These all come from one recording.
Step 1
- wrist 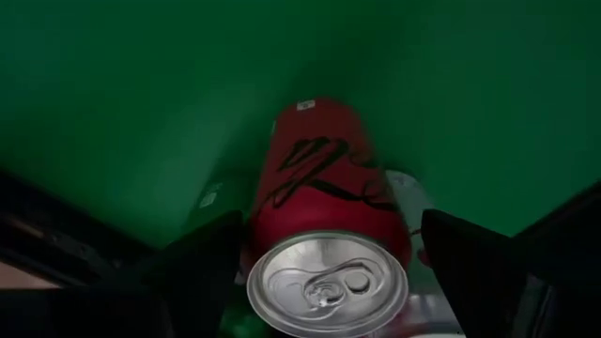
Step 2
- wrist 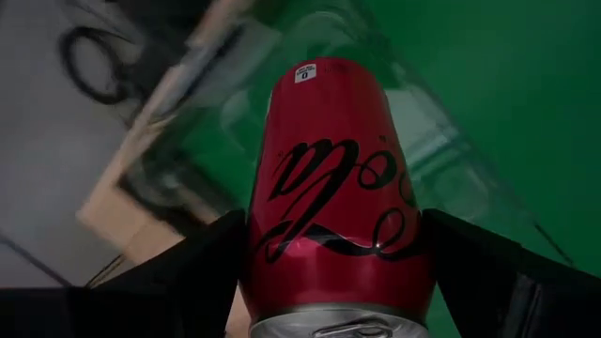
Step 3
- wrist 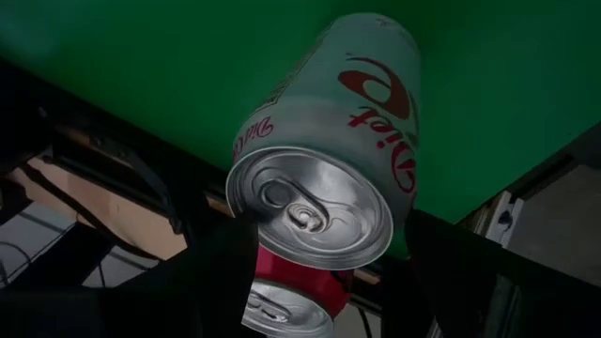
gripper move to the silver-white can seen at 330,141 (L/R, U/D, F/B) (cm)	0.2 left, 3.3 up, 0.8 back
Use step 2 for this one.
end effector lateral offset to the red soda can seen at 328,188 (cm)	0.3 left
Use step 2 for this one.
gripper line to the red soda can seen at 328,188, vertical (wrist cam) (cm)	2.2 up
